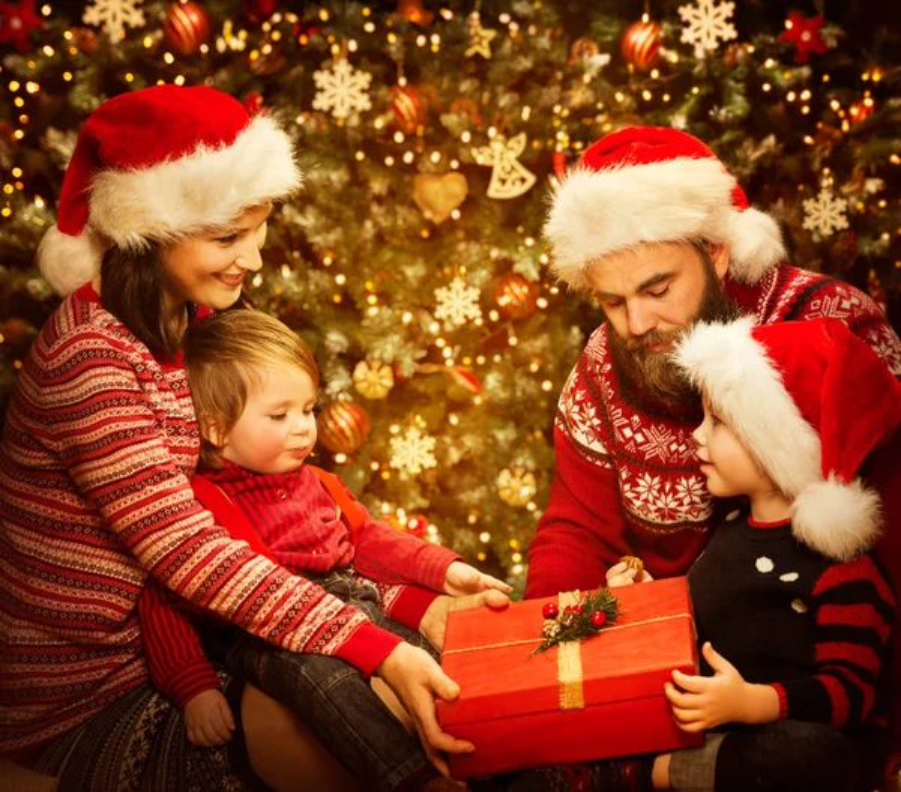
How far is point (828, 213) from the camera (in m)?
3.45
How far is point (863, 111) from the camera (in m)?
3.48
